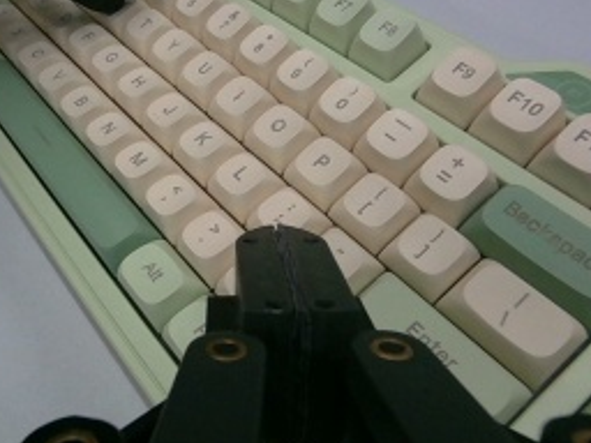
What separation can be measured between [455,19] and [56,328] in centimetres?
19.5

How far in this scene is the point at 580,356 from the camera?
11.8cm

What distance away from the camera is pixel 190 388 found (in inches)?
2.33

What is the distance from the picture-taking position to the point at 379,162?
14.3cm

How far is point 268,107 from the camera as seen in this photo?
159 millimetres

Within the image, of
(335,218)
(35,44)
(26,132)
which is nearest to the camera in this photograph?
(335,218)

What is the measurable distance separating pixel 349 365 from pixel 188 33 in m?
0.148

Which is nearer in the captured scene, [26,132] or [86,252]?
[86,252]

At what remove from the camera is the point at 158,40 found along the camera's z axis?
183mm

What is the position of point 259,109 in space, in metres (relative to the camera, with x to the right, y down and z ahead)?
(-0.012, -0.035, 0.158)

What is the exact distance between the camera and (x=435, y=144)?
0.144 m

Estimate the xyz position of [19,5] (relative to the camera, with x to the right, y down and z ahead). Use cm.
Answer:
(-12.1, -9.6, 20.9)

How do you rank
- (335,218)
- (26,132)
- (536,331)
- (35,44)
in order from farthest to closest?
(35,44), (26,132), (335,218), (536,331)

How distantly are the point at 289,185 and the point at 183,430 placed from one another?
102mm

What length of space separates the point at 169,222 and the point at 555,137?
4.07 inches

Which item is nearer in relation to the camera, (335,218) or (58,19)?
(335,218)

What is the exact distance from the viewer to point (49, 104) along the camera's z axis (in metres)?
0.176

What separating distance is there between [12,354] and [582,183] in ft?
0.560

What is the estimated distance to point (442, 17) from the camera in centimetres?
21.8

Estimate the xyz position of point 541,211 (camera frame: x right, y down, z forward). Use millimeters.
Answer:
(58, -2, 127)

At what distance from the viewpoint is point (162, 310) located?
0.418 ft

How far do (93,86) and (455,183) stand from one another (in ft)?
0.419

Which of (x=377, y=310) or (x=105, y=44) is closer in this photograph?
(x=377, y=310)
